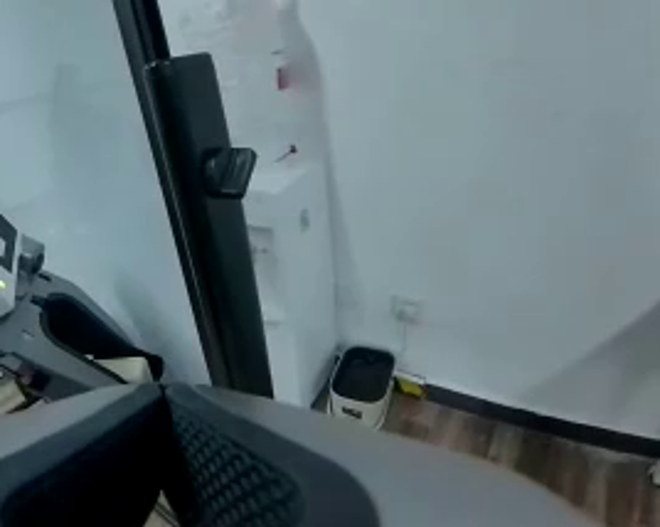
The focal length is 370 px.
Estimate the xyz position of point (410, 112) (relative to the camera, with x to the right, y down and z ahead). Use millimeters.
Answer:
(221, -373, 962)

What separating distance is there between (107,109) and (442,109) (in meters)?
0.91

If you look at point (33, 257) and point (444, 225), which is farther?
point (444, 225)

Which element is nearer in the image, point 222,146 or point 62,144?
point 222,146

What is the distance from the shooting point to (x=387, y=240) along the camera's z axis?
1.18 metres

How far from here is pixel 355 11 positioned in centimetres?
86.7

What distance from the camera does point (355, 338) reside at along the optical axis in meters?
1.42

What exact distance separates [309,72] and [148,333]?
3.047 ft

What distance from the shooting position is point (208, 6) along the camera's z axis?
801 mm

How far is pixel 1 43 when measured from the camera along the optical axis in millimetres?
187

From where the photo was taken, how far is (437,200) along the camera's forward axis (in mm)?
1059

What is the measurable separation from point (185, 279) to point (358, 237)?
1.01 metres

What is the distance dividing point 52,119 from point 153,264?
13.8 cm

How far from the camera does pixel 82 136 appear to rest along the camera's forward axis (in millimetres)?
199

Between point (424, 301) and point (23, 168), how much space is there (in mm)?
1144

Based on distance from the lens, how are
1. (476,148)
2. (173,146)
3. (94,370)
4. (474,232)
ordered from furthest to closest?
(474,232) > (476,148) > (94,370) > (173,146)

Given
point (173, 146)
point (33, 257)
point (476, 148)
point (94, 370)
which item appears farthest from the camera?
point (476, 148)

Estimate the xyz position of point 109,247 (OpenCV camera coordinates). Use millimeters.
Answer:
(-164, -9, 249)

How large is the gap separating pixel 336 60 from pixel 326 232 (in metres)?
0.51

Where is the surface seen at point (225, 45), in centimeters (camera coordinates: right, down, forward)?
(-23.4, -57.0, 85.3)

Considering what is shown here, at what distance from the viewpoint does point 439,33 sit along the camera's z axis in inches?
33.00

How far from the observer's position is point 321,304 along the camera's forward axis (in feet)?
4.20

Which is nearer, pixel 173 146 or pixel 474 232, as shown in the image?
pixel 173 146
